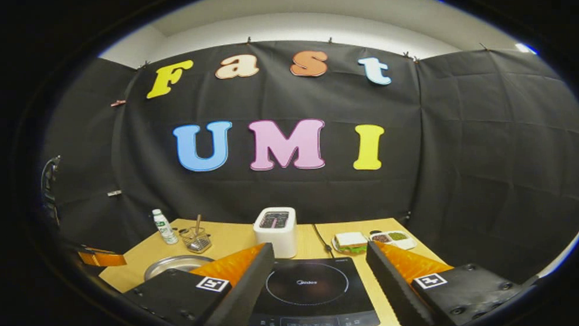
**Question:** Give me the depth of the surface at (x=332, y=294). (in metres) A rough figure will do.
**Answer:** 0.28 m

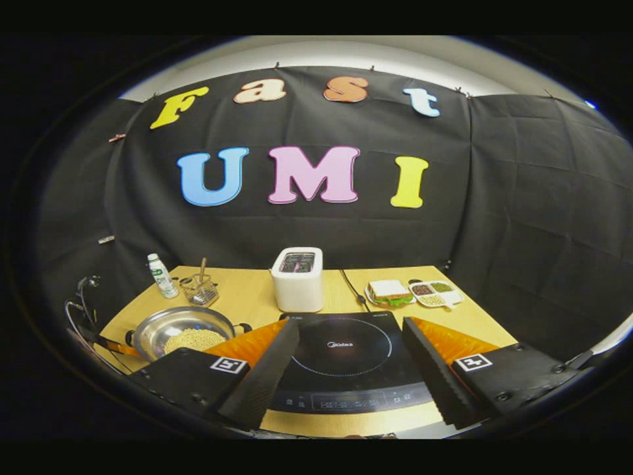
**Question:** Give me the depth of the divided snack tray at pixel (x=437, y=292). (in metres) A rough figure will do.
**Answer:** 0.51 m

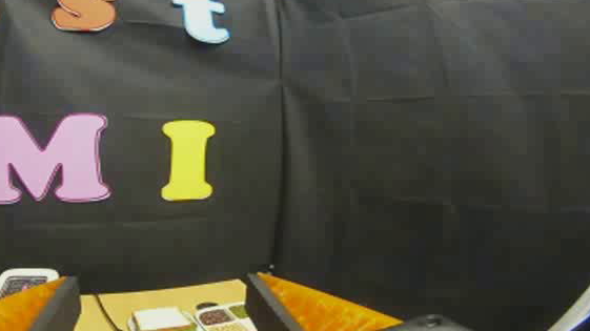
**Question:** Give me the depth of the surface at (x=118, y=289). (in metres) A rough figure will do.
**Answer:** 0.71 m

